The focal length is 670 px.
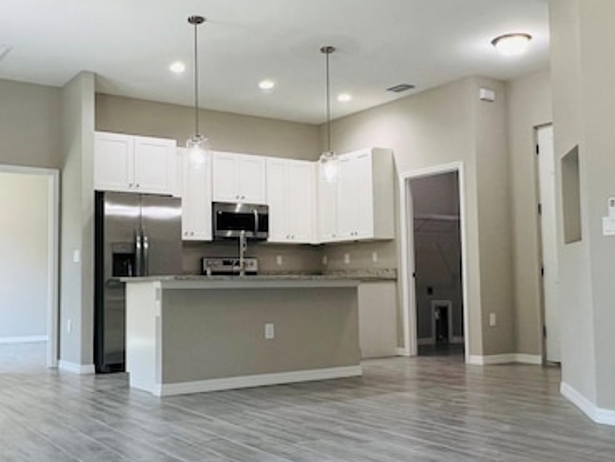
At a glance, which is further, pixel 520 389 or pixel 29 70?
pixel 29 70

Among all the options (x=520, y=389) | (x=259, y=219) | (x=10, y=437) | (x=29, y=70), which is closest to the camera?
(x=10, y=437)

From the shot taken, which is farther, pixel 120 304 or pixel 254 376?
pixel 120 304

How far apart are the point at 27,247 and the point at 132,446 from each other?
7.55 meters

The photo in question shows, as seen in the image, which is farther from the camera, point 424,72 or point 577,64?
point 424,72

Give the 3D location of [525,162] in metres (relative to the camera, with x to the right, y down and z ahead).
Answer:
(2.26, -0.71, 7.05)

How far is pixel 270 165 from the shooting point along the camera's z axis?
27.2 feet

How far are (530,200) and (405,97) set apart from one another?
1.86 metres

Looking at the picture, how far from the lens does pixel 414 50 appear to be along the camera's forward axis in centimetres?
622

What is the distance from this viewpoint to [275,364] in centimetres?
560

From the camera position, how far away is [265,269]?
8.50 metres

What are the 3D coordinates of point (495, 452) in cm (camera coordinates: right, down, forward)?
(90, 107, 328)

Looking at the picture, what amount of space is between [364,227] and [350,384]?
266 cm

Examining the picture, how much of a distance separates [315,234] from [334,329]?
2.76 m

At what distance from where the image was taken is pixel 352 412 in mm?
4329

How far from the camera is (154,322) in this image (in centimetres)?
503

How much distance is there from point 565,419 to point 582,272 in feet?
3.04

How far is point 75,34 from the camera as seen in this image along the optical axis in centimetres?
556

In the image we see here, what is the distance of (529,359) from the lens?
6.93m

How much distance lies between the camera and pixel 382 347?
7.55m

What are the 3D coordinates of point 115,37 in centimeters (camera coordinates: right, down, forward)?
(-164, -165, 566)

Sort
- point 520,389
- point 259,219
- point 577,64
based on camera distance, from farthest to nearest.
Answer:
point 259,219, point 520,389, point 577,64

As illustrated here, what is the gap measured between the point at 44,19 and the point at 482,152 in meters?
4.38
